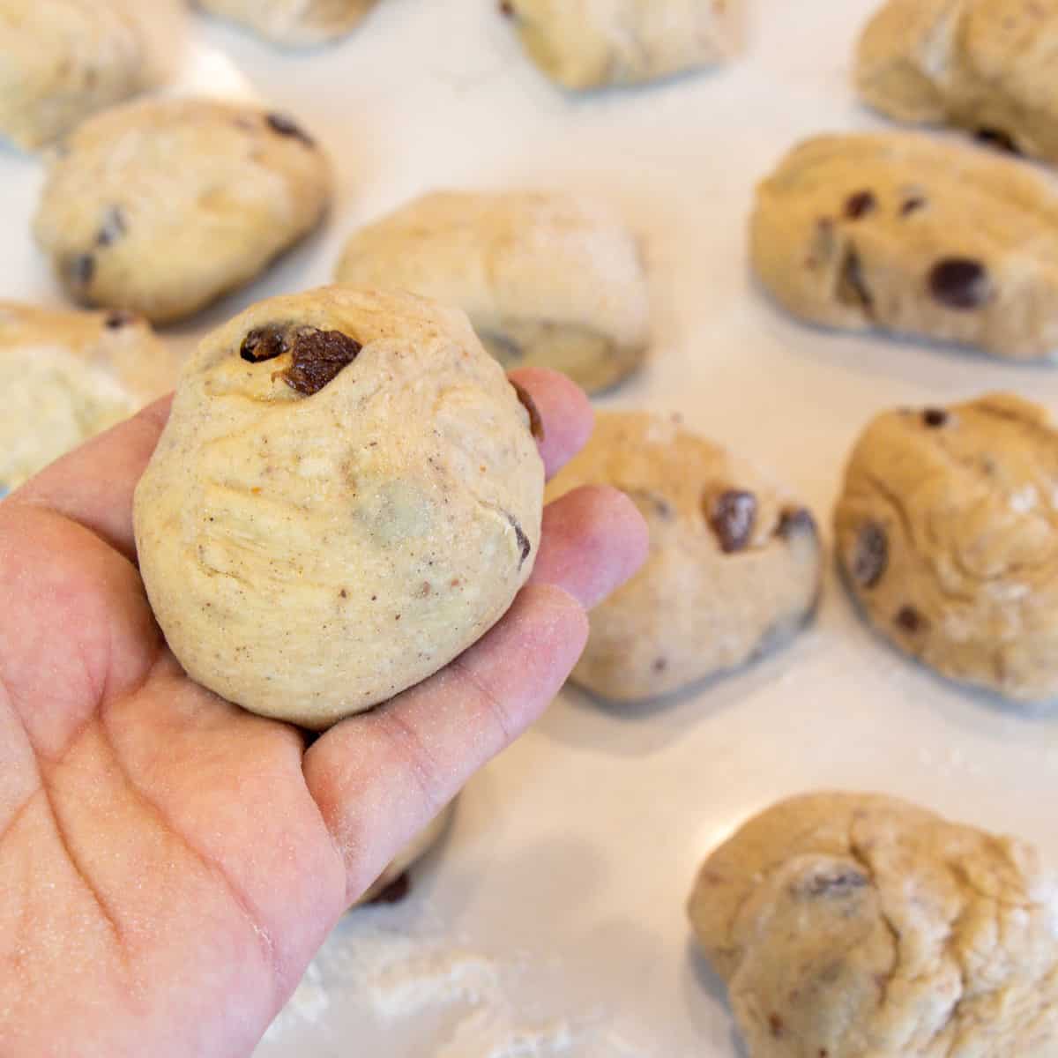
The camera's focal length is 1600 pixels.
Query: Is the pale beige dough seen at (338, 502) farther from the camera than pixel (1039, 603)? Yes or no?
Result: No
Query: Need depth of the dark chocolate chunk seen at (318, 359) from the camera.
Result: About 229 mm
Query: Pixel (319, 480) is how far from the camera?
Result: About 224 mm
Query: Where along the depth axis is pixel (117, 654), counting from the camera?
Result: About 246 mm
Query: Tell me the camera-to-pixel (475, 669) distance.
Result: About 244 mm
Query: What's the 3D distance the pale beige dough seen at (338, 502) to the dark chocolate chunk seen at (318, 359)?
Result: About 21 mm
